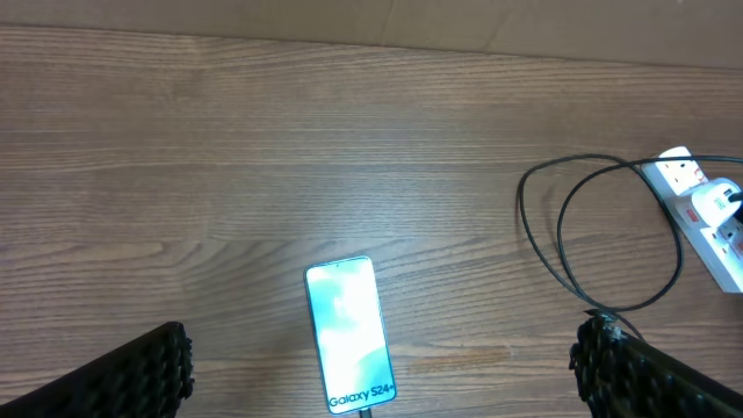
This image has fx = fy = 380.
(1) Robot, how far are your fingertips from the phone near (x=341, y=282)?
Options: 55.5 cm | 33.2 cm
Solution: 33.2 cm
